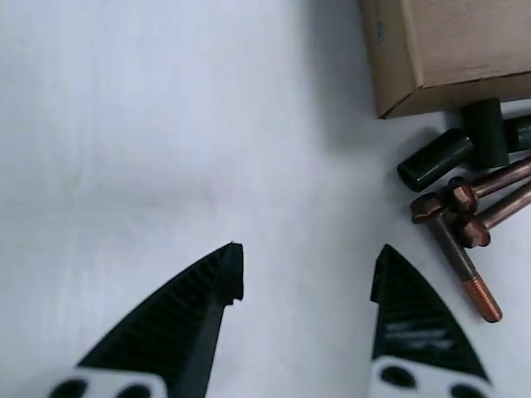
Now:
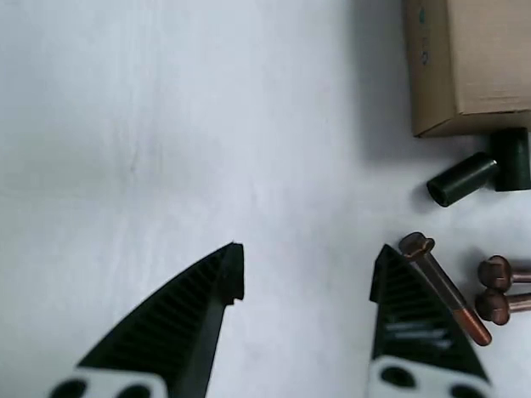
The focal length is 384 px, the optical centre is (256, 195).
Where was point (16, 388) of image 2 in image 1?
out of view
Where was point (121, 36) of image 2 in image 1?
[55, 35]
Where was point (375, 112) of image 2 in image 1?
[336, 96]
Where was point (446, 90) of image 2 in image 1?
[404, 63]
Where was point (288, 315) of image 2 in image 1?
[260, 322]
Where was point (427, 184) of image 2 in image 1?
[398, 168]
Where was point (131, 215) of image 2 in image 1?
[81, 229]
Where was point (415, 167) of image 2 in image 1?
[383, 152]
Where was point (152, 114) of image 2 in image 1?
[95, 117]
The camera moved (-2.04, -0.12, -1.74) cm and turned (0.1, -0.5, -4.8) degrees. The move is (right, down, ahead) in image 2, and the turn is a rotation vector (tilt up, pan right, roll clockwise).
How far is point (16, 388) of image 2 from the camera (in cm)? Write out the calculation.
In image 1: out of view, so can't triangulate
Depth ≈ 22.6 cm
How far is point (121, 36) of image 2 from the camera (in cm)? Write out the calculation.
In image 1: (55, 35)
Lens distortion: small
Without the rotation = (55, 35) rotated by (-0.1, 0.5, 4.8) degrees = (73, 20)
Shift in x = 73 - 121 = -48 px
Pixels from centre = 73 - 256 = -183 px
Depth = (focal length × move right - pixels from centre × move ahead) / shift = (384 × (-2.04) - (-183) × (-1.74)) / (-48) = (-783.36 - 318.42) / (-48) = -1101.78 / (-48) = 23.0 cm
